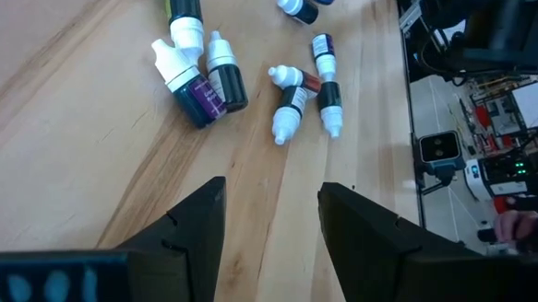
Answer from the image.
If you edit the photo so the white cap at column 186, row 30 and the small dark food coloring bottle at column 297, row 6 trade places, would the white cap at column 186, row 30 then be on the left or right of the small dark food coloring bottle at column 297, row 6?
Right.

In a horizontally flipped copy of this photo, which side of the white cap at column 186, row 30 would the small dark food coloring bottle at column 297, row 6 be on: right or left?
Left.

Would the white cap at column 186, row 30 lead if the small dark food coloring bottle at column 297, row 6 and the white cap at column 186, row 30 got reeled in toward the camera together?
Yes.

